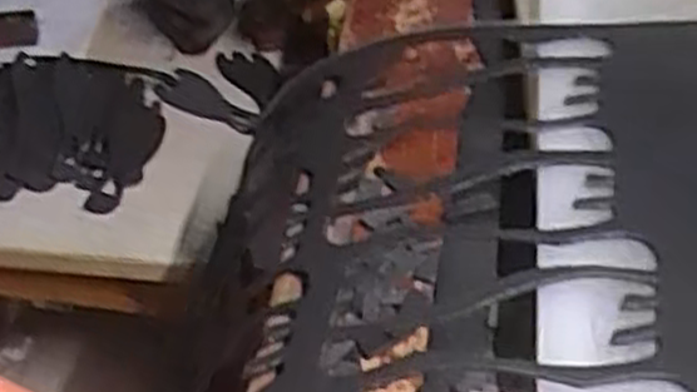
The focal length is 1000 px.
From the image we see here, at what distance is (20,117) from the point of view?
111.0 centimetres

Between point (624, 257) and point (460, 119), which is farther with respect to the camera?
point (460, 119)

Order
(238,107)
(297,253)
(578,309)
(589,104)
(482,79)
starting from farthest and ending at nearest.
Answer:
1. (238,107)
2. (482,79)
3. (589,104)
4. (297,253)
5. (578,309)

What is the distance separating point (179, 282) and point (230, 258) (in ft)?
0.386

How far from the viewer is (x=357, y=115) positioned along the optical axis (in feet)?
2.479

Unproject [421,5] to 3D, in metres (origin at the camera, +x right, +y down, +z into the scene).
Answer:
(0.069, -0.180, 0.948)

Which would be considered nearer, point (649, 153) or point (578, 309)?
point (578, 309)

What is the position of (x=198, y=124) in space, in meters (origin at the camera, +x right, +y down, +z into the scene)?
(-0.169, -0.081, 1.115)

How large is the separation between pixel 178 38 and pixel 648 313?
845 millimetres

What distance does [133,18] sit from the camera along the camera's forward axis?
4.392ft

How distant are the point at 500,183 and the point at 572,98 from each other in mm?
109

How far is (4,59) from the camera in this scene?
1188mm

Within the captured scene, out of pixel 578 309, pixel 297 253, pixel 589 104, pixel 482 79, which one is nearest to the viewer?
pixel 578 309

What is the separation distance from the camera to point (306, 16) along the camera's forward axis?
48.98 inches

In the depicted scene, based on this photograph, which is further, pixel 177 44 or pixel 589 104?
pixel 177 44

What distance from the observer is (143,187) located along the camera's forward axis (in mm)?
1034

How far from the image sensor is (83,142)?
3.534 ft

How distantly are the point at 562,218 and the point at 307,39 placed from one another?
0.685 metres

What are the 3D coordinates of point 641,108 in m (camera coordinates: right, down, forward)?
(0.219, -0.066, 0.761)

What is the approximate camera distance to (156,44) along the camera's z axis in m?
1.295

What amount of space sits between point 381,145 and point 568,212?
0.185m

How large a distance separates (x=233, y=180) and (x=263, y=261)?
0.663 feet

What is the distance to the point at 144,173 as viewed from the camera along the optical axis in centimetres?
105.1
